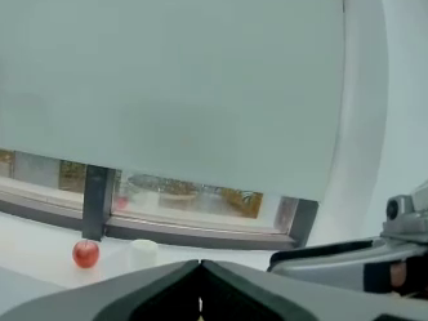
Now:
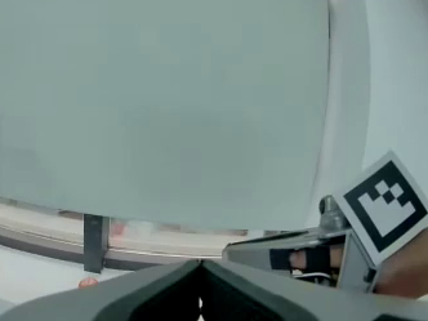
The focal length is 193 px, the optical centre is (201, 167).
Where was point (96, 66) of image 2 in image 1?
[118, 15]
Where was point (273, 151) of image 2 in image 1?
[295, 116]
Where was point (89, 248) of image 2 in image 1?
[89, 214]
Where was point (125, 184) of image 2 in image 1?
[137, 136]
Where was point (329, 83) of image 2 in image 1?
[346, 59]
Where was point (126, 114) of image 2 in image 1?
[146, 62]
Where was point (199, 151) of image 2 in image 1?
[219, 106]
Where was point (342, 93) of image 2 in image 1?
[360, 67]
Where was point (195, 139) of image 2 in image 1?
[215, 94]
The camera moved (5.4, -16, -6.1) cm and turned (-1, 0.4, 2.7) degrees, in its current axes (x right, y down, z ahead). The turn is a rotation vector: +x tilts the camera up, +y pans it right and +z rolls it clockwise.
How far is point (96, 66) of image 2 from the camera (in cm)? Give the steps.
Match in image 1: (118, 15)
Lens distortion: too large to triangulate
Depth by eye ≈ 57.7 cm
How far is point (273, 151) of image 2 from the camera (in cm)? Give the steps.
Match in image 1: (295, 116)
Lens distortion: too large to triangulate
Depth by eye ≈ 75.3 cm
